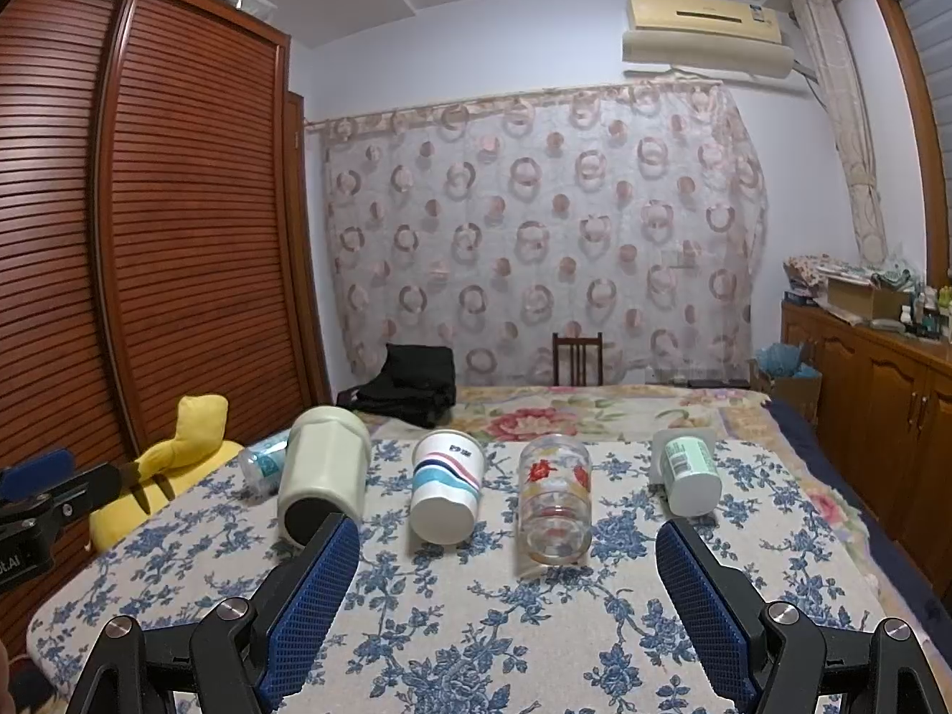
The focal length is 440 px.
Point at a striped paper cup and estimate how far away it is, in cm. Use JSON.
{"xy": [446, 489], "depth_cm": 33.1}
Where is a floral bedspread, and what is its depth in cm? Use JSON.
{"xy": [491, 657], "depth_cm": 22.8}
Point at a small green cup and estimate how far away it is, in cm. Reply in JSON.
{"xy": [689, 472], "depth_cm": 33.0}
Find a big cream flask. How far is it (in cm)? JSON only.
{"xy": [324, 474], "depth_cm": 32.3}
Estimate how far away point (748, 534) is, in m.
0.308
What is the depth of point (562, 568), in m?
0.303
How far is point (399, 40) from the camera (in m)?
1.779
